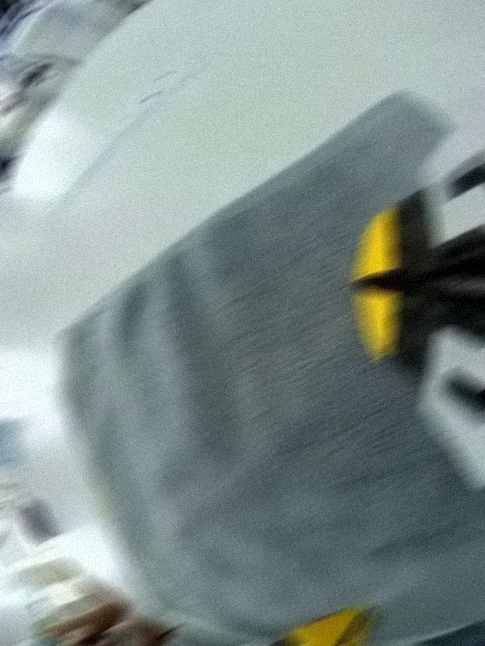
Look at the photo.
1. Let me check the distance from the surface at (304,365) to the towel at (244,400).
about 4 cm
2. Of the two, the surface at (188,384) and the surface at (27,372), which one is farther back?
the surface at (27,372)
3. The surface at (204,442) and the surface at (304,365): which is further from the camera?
the surface at (204,442)
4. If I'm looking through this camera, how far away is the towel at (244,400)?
about 15 cm
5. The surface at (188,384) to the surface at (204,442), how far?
about 4 cm
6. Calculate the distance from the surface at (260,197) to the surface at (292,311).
about 7 cm
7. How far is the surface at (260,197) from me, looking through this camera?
about 15 cm
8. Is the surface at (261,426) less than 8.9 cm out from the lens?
no
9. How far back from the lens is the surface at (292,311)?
about 14 cm
